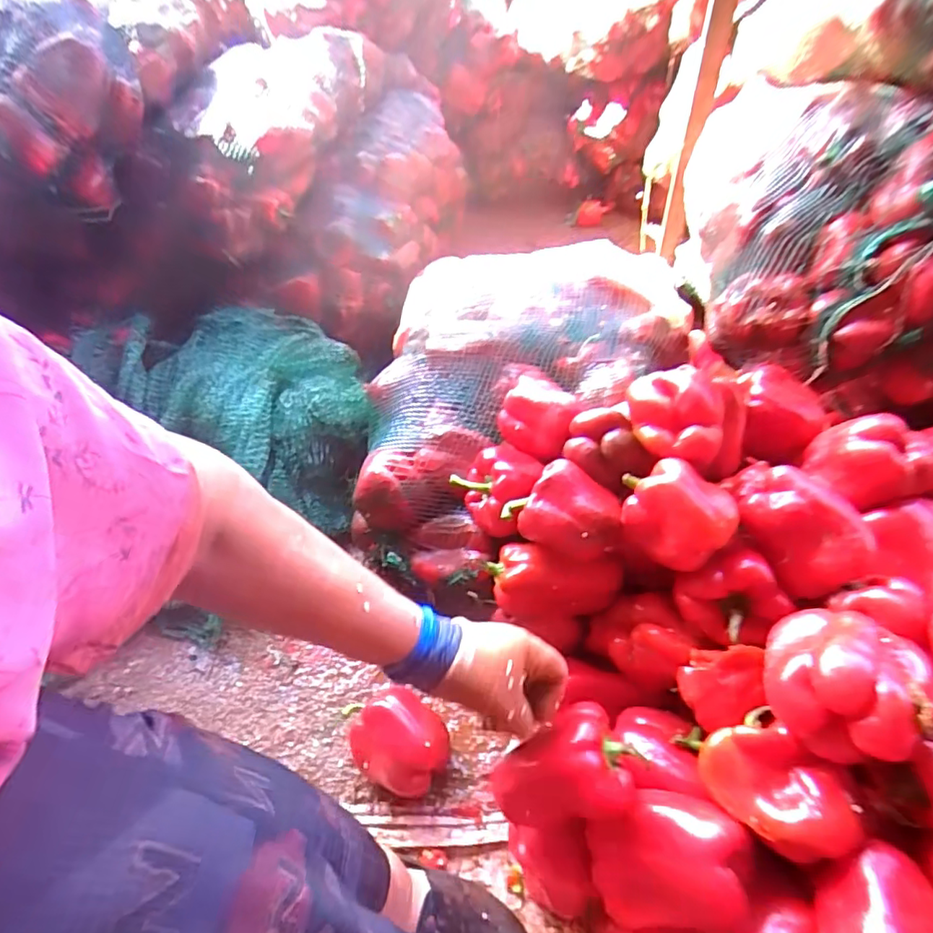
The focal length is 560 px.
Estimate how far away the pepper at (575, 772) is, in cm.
50.0
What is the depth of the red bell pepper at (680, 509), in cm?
53.7
